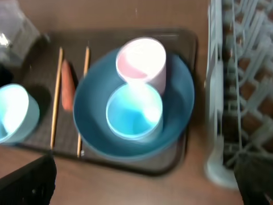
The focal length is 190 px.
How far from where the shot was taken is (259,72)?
29.4cm

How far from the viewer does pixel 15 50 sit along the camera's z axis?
0.433 meters

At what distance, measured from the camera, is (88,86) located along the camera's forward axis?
33.9cm

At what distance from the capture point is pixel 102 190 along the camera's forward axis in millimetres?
295

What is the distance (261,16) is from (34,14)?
599 mm

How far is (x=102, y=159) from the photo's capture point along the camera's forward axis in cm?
31.3

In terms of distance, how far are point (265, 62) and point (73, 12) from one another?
48.5 centimetres

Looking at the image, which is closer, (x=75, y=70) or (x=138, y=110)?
(x=138, y=110)

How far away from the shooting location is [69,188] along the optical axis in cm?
31.1

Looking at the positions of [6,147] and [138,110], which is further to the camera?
[6,147]

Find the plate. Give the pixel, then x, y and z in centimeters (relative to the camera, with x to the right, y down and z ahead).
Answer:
(127, 149), at (-1.5, 7.5, 29.4)

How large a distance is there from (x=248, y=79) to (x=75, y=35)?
396 mm

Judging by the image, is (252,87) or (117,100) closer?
(117,100)

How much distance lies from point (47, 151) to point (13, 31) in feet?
0.951

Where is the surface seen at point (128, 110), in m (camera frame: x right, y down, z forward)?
(-0.012, 0.013, 0.288)

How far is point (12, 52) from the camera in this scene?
1.416ft

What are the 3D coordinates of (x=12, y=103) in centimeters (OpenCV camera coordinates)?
(-27.0, 0.2, 40.7)

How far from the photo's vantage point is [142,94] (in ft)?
0.845
